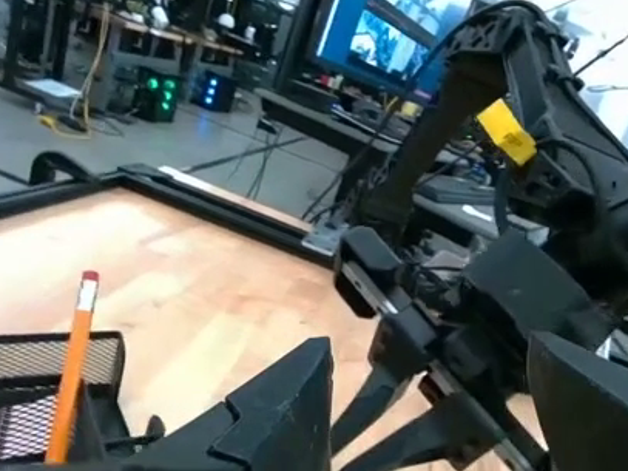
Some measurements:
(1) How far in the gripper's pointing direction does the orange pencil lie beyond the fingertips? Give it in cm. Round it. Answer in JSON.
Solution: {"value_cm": 11}
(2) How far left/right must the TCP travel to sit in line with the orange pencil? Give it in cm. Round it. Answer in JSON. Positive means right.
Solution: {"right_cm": -15}
